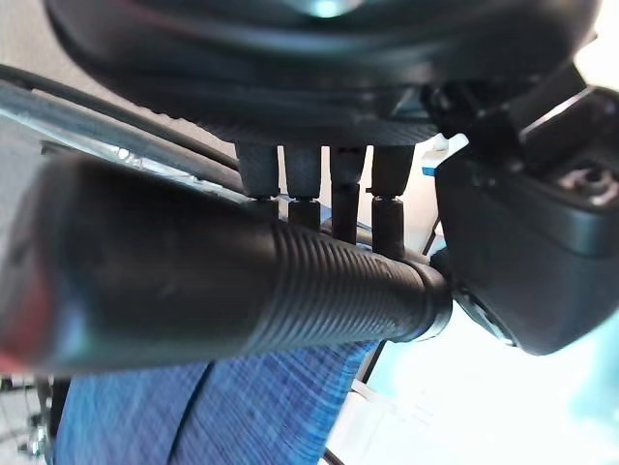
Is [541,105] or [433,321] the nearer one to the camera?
[541,105]

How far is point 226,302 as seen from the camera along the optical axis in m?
0.045

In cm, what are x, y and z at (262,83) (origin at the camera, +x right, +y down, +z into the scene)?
(-1.0, -2.7, 4.9)

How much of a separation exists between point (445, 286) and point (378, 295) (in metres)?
0.035

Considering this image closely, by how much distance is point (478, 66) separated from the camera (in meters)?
0.045

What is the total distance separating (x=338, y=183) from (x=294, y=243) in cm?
8.1

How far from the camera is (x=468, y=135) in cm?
6.2

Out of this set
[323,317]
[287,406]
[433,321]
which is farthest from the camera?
[287,406]

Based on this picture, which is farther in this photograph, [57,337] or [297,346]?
[297,346]

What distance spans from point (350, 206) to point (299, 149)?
0.117 ft

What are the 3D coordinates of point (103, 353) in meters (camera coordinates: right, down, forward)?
(-0.028, 0.014, 0.037)

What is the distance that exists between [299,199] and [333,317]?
79 mm

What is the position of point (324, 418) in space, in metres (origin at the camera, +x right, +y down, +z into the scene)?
(0.000, 0.089, 0.150)

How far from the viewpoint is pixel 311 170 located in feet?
0.401

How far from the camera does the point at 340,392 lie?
0.152 m

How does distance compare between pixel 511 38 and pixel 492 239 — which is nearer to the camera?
pixel 511 38

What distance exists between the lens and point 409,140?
7.6cm

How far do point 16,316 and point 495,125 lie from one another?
8.0cm

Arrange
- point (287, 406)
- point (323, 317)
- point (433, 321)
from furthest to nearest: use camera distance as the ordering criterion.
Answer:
point (287, 406), point (433, 321), point (323, 317)

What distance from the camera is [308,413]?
154 mm

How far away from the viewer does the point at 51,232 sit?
0.034 meters

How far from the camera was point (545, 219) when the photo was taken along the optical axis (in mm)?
52
